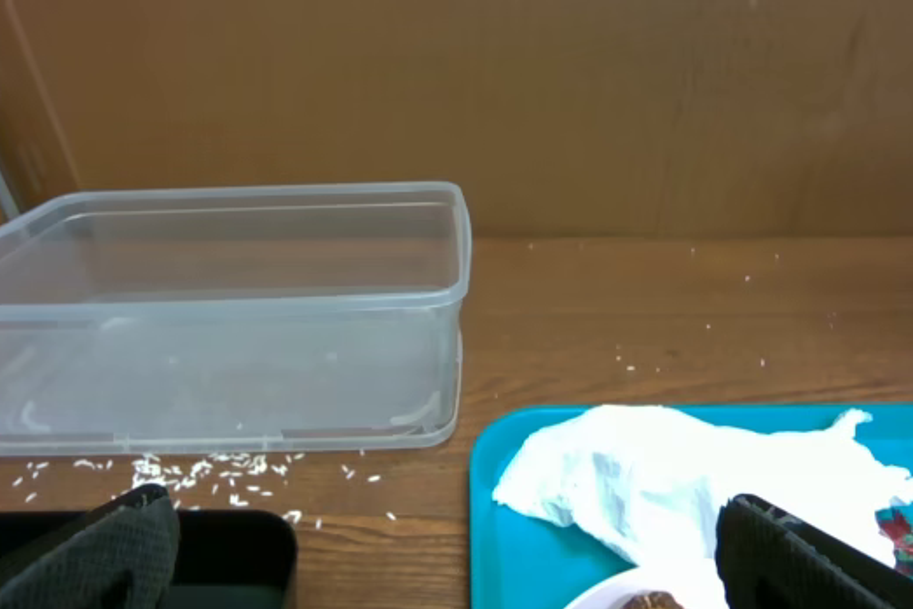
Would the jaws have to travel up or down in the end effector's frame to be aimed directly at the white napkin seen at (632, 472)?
Down.
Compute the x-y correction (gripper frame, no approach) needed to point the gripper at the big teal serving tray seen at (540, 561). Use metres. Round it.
0.04 m right and 0.15 m down.
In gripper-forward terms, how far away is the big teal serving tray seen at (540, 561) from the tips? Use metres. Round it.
0.12 m.
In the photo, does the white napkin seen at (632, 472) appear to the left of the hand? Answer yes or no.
No.
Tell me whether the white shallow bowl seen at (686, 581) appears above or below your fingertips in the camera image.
Below.
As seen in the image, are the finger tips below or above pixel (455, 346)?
Below.
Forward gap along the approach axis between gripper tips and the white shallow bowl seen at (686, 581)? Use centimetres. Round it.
9 cm.
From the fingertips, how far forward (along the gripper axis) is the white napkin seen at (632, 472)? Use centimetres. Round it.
13 cm.
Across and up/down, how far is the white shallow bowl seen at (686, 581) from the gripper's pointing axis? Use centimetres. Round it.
10 cm right and 13 cm down.
